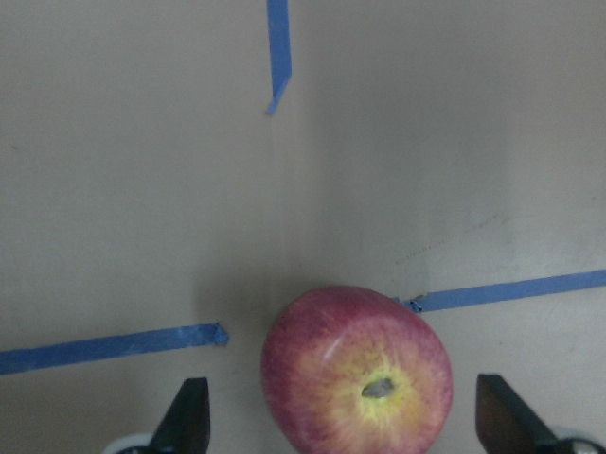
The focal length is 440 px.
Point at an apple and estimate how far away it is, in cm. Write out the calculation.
Position in the image: (356, 375)
Edges: (261, 370), (450, 370)
Apparent span = 450 - 261 = 189 px
Physical span ~ 7.2 cm
Depth = focal length * physical span / apparent span = 440 * 7.2 / 189 = 16.8 cm
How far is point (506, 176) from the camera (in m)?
0.238
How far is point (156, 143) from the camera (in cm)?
19.3
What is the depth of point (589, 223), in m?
0.254
